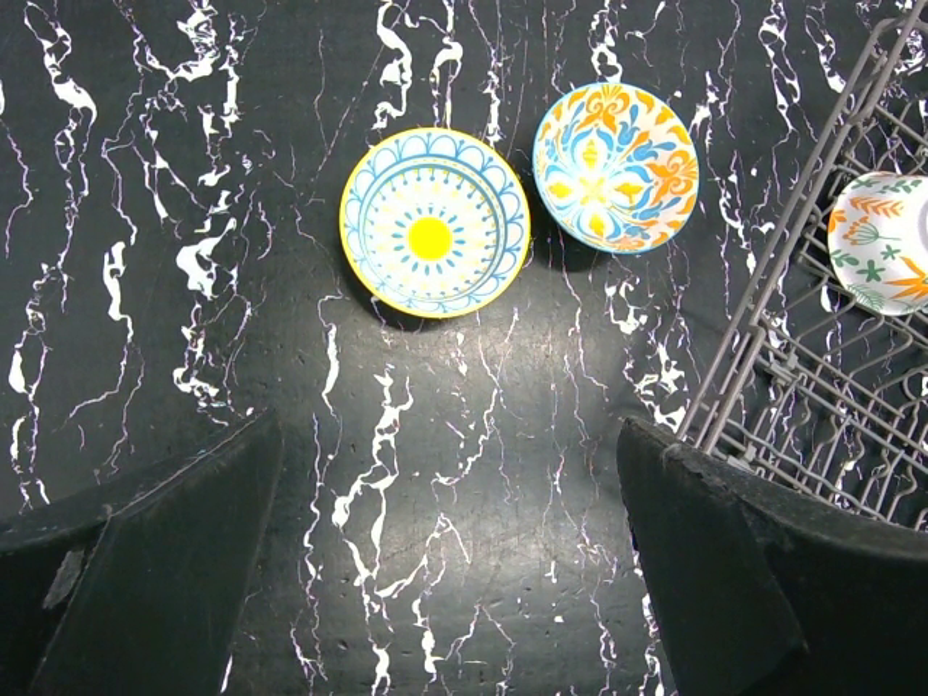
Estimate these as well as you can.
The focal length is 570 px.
gap fingertips the orange floral bowl located at x=614, y=155 - 35.1 centimeters
